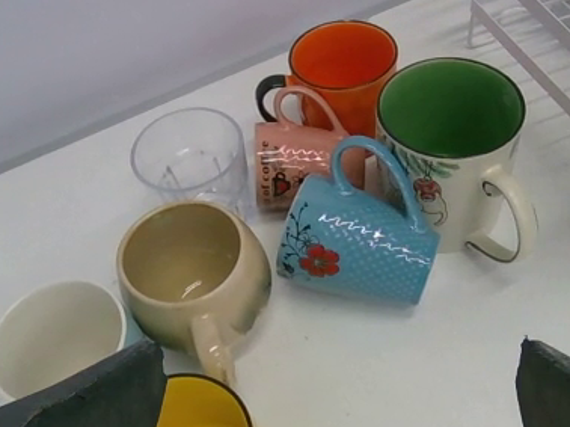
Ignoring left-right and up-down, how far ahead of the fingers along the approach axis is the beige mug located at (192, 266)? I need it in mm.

201 millimeters.

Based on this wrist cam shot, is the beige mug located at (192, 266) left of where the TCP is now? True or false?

True.

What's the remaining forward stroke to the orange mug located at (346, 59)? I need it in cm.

40.4 centimeters.

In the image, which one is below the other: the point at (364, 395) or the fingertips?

The point at (364, 395).

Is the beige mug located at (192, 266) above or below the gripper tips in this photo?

Above.

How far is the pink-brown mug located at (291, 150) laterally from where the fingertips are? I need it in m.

Left 0.042 meters.

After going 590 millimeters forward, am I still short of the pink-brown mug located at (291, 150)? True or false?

False.

